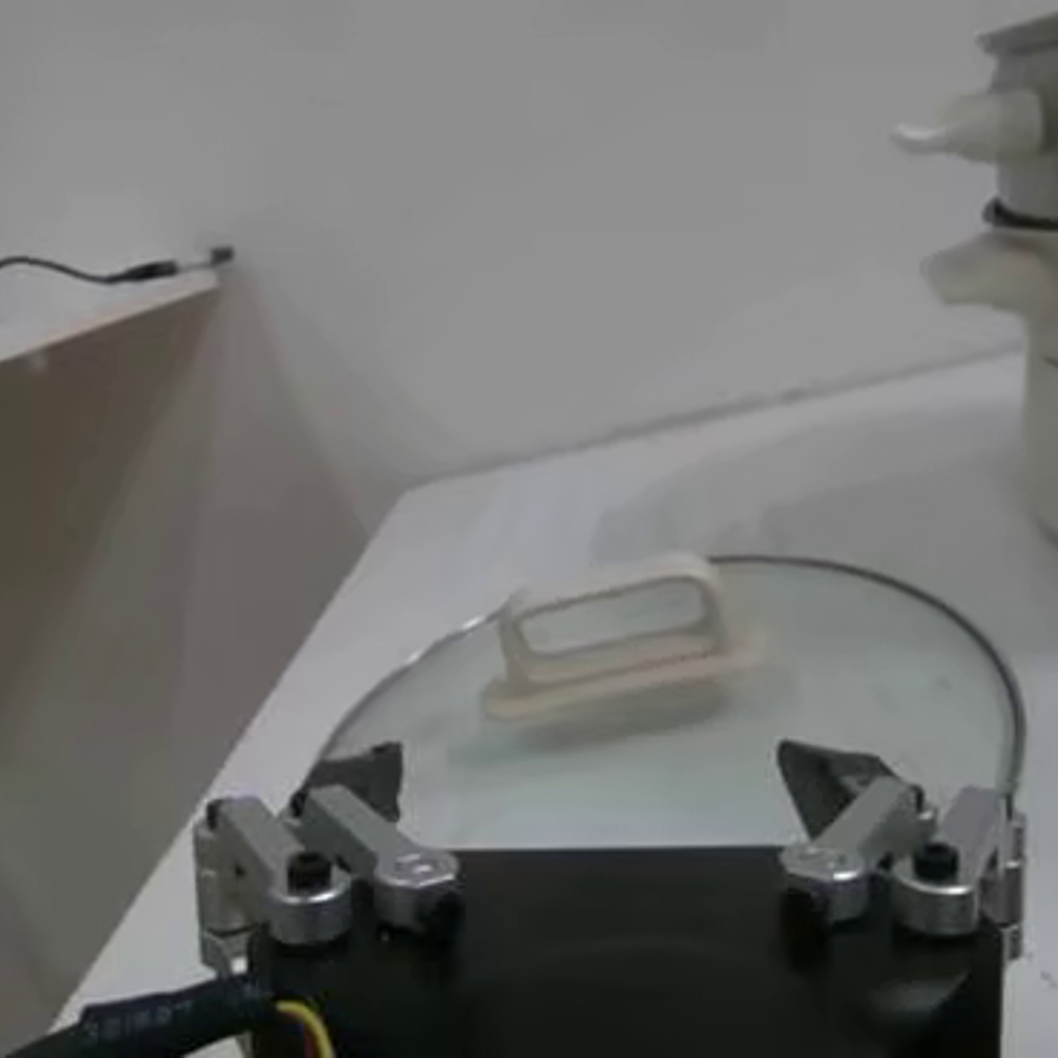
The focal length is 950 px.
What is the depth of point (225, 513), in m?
0.813
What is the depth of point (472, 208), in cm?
70.2
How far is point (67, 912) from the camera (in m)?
1.011
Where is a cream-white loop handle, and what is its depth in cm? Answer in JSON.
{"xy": [539, 671], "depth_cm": 38.2}
